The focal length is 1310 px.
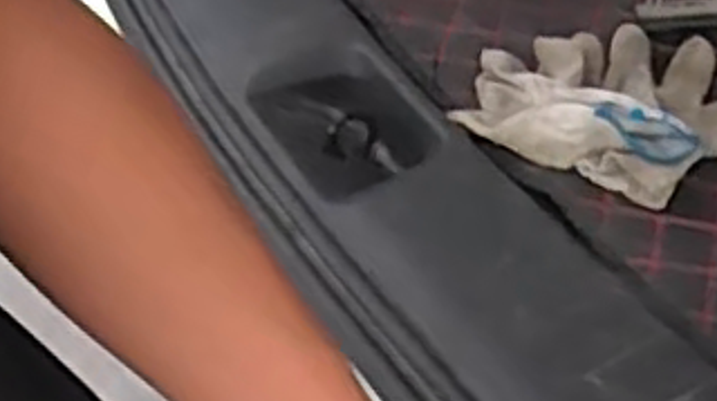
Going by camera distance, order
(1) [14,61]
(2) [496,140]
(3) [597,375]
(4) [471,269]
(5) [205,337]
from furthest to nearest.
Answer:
(2) [496,140] → (4) [471,269] → (3) [597,375] → (5) [205,337] → (1) [14,61]

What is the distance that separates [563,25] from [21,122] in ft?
1.936

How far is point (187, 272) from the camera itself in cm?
45.8

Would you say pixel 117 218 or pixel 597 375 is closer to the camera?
pixel 117 218

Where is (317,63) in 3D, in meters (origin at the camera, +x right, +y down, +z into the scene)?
(-0.029, -0.097, 0.928)

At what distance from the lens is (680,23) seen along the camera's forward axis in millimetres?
928

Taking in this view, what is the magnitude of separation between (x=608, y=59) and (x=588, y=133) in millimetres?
102

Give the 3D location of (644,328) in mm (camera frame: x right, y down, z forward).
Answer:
(159, 71, 726)

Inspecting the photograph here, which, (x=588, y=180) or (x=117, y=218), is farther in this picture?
(x=588, y=180)

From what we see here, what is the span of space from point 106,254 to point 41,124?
0.176 feet

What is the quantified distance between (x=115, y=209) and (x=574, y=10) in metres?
0.584

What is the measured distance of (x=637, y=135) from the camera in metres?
0.812

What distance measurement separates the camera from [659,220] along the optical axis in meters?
0.812

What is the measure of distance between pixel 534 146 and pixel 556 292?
13.7 cm

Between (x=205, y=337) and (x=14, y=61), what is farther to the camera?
(x=205, y=337)

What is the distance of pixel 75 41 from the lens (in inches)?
17.08

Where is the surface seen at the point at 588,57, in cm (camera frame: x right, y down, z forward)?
(15.8, -9.9, 89.4)

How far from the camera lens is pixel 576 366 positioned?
71.6cm

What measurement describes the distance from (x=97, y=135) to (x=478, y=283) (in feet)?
1.239

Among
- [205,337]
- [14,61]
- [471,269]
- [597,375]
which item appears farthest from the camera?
[471,269]

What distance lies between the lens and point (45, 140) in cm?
42.9

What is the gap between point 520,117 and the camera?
0.862 m

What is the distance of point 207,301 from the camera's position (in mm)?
463
